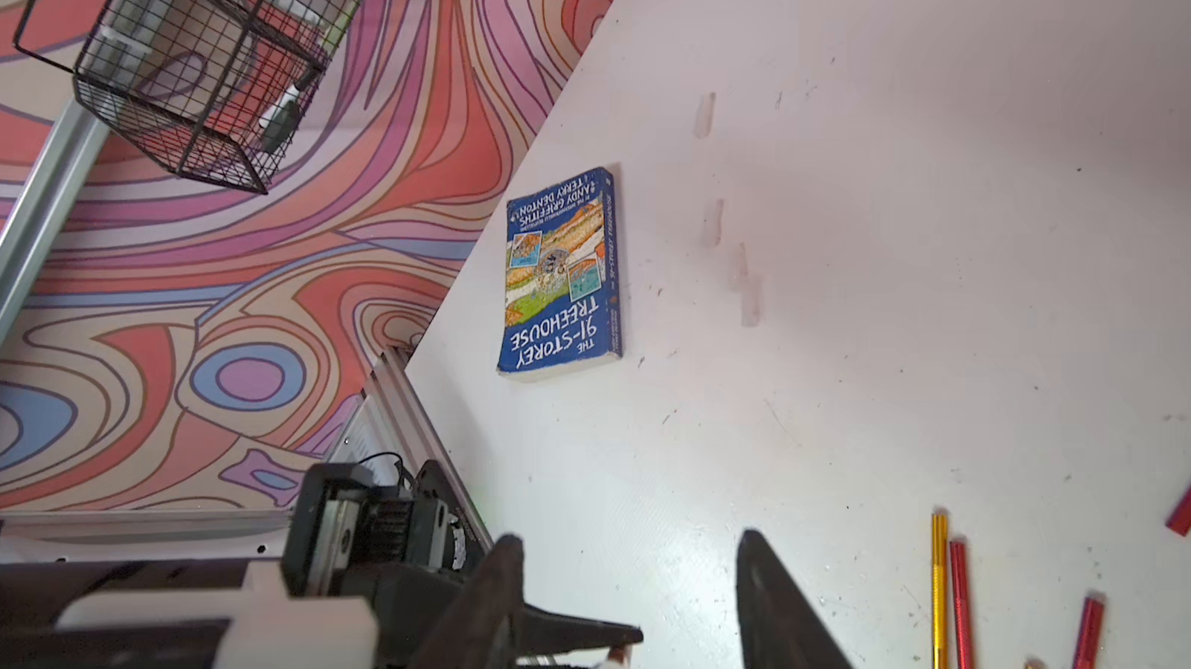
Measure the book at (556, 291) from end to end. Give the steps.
True span ≈ 20.0 cm
Edge pixels: (554, 186), (559, 371)
Span in the image = √((559 - 554)² + (371 - 186)²) = 185 px
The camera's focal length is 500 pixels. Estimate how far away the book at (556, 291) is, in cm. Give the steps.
Depth = focal length × true span / span in the image = 500 × 20.0 / 185 = 54.1 cm
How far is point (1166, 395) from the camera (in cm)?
26.8
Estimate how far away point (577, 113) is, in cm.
64.1
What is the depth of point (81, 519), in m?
0.577
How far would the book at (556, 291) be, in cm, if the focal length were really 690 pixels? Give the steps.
Depth = focal length × true span / span in the image = 690 × 20.0 / 185 = 74.6 cm
